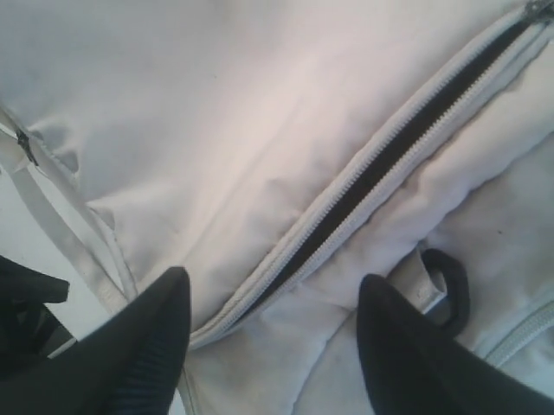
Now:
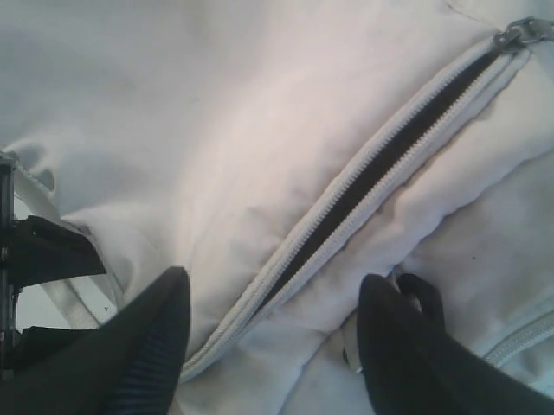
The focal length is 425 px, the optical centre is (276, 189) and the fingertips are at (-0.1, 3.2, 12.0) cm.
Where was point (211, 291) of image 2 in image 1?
[227, 260]
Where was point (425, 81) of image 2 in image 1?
[454, 52]
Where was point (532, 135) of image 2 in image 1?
out of view
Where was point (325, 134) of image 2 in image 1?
[348, 107]
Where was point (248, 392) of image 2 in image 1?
[270, 364]
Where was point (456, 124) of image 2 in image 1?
[484, 95]
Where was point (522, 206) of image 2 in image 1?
[550, 179]
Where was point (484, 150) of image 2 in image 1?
[513, 122]
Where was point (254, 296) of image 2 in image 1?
[271, 266]
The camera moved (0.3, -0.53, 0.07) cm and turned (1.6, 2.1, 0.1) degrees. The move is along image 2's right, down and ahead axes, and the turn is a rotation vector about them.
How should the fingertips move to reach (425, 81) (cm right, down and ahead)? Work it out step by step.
Match in image 1: (454, 52)
Lens distortion: small
With the camera's turn undone = (454, 52) rotated by (-1.6, -2.1, -0.1) degrees = (434, 67)
Parallax in y = 67 − 81 = -14 px
Pixels from centre = 67 − 189 = -122 px
Depth = (focal length × move down − pixels from centre × move ahead) ÷ parallax = (425 × (-0.53) − (-122) × 0.07) ÷ (-14) = (-225.25 − (-8.54)) ÷ (-14) = -216.71 ÷ (-14) = 15.5 cm
Right of the camera = (x − centre x) × depth ÷ focal length = (425 − 276) × 15.5 ÷ 425 = 5.4 cm
Down from the camera = (y − centre y) × depth ÷ focal length = (81 − 189) × 15.5 ÷ 425 = -3.9 cm
From the fingertips = (right, down, depth) − fingertips = (5.4, -3.9, 15.5) − (-0.1, 3.2, 12.0) = (5.5, -7.1, 3.5) cm
Is that point where the fingertips would close? no
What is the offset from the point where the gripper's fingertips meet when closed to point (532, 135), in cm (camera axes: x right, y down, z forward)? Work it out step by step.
Match in image 1: out of view, so can't triangulate
Depth by eye ≈ 13.5 cm
Right of the camera = (x − centre x) × depth ÷ focal length = (532 − 276) × 13.5 ÷ 425 = 8.1 cm
Down from the camera = (y − centre y) × depth ÷ focal length = (135 − 189) × 13.5 ÷ 425 = -1.7 cm
From the fingertips = (right, down, depth) − fingertips = (8.1, -1.7, 13.5) − (-0.1, 3.2, 12.0) = (8.2, -4.9, 1.5) cm
Is that point where the fingertips would close? no
